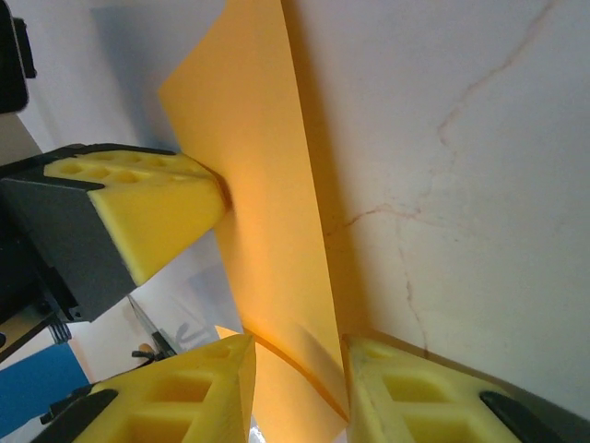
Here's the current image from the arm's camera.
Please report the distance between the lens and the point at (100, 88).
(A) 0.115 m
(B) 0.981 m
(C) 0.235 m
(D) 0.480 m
(C) 0.235 m
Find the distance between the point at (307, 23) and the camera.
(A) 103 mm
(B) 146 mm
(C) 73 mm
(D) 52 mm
(C) 73 mm
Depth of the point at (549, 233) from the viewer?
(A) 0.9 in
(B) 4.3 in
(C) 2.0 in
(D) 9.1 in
(C) 2.0 in
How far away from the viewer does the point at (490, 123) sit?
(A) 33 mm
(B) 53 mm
(B) 53 mm
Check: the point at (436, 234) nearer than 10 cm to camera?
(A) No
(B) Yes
(B) Yes
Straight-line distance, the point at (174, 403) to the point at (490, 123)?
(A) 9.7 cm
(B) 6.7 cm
(B) 6.7 cm
